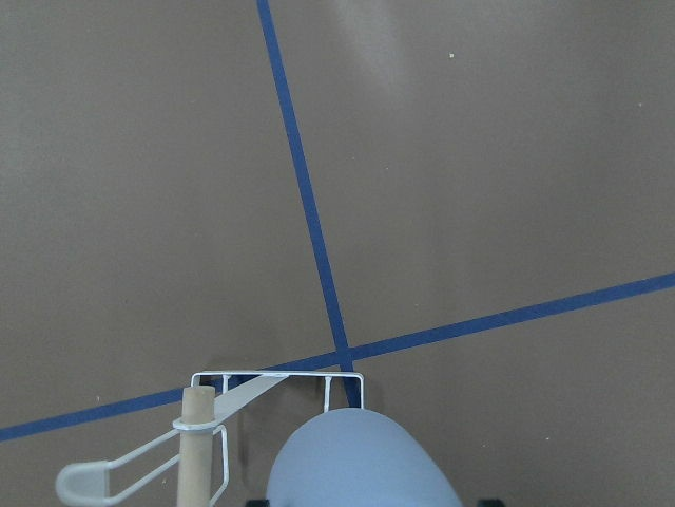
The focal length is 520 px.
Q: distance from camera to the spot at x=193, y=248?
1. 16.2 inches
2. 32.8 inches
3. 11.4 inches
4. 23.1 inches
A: 1.
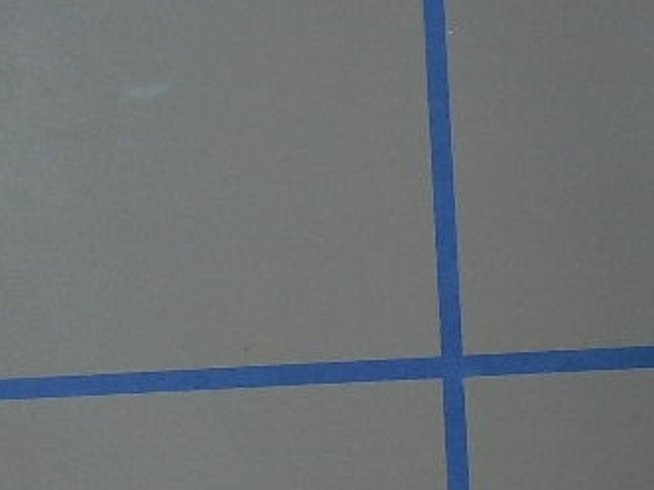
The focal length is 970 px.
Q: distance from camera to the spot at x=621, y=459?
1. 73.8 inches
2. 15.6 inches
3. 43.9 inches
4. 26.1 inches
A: 2.
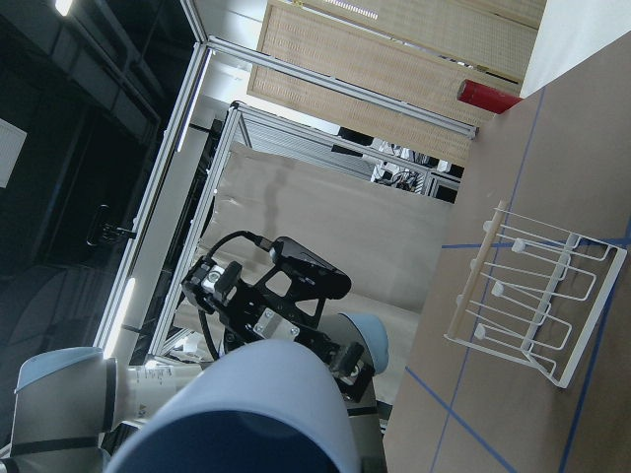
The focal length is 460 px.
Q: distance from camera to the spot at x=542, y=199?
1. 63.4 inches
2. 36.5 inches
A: 2.
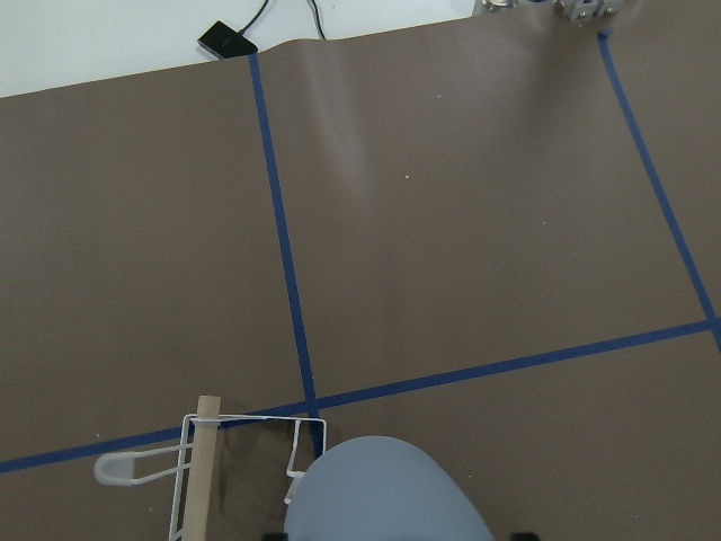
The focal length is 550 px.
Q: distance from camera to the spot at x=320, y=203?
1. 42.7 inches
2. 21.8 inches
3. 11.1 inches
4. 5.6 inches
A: 2.
